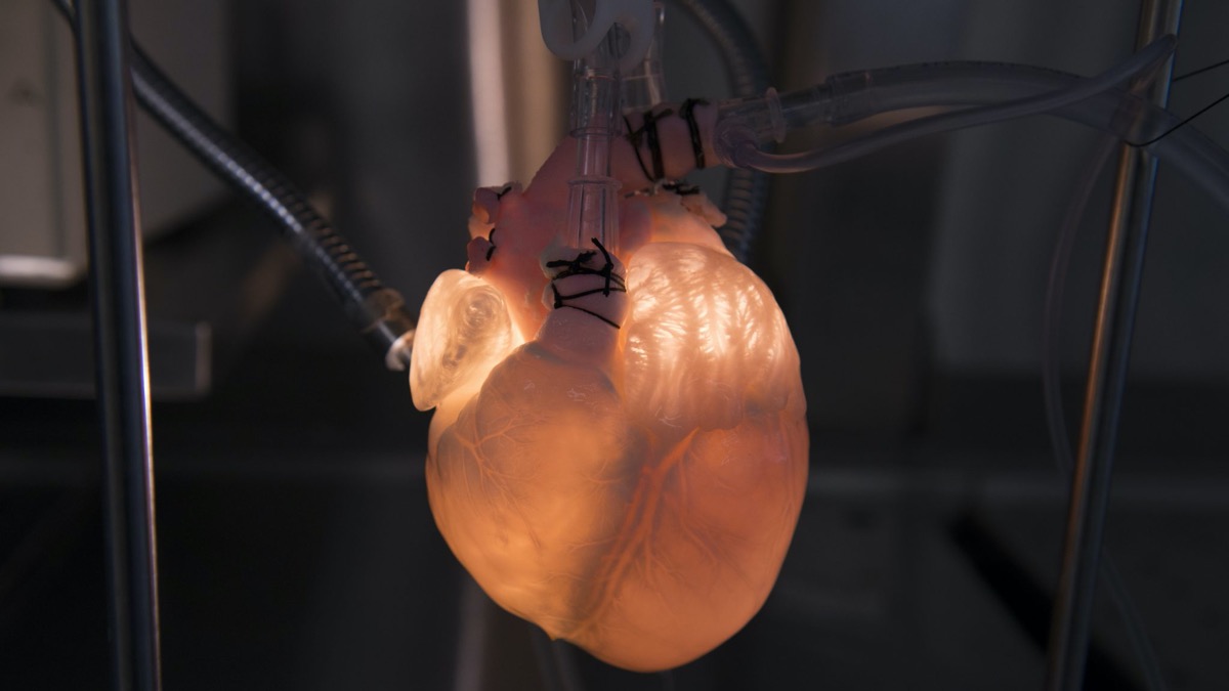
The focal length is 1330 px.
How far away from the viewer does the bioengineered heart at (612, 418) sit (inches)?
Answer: It's 12.8 inches away.
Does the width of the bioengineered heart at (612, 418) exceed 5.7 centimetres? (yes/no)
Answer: Yes
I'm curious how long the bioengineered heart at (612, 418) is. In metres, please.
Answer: It's 0.135 metres long.
